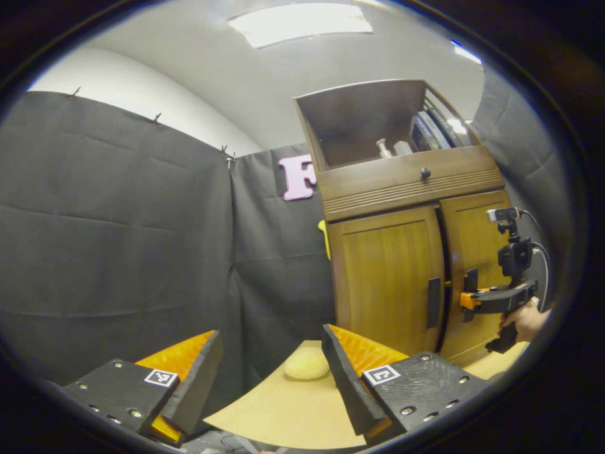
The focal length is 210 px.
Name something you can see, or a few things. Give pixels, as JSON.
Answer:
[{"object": "open shelf", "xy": [370, 123]}, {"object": "table", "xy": [275, 410]}, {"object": "small knob", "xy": [425, 171]}, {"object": "shoe cabinet", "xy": [401, 183]}, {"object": "handle", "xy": [471, 280]}]

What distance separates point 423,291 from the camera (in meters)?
0.310

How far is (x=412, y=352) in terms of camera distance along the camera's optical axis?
294mm

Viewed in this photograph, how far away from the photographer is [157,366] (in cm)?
5.6

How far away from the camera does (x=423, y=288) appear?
1.020ft

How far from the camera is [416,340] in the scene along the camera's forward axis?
295mm

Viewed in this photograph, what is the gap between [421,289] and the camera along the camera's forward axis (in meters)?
0.313

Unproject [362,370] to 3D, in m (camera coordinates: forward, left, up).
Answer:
(0.072, -0.034, -0.078)

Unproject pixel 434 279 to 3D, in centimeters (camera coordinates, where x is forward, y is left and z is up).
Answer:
(29.9, -24.5, -10.3)

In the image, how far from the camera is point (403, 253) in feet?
1.081

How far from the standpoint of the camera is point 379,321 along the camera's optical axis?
1.126 feet
